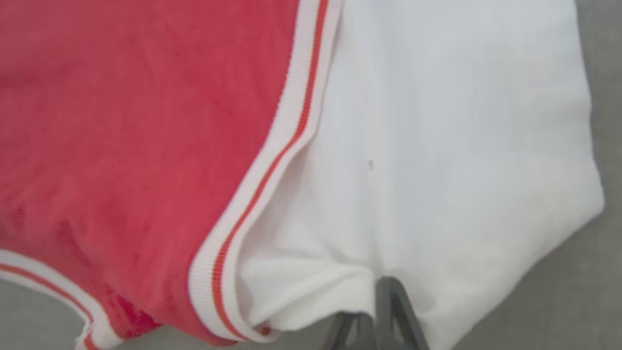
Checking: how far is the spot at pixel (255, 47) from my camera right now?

The spot at pixel (255, 47) sits about 17 cm away.

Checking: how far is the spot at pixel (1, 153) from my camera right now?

The spot at pixel (1, 153) sits about 22 cm away.

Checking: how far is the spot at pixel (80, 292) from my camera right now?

The spot at pixel (80, 292) sits about 19 cm away.

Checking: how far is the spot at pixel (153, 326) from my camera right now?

The spot at pixel (153, 326) sits about 17 cm away.

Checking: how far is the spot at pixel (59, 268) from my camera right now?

The spot at pixel (59, 268) sits about 19 cm away.

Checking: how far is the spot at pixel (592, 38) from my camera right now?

The spot at pixel (592, 38) sits about 12 cm away.

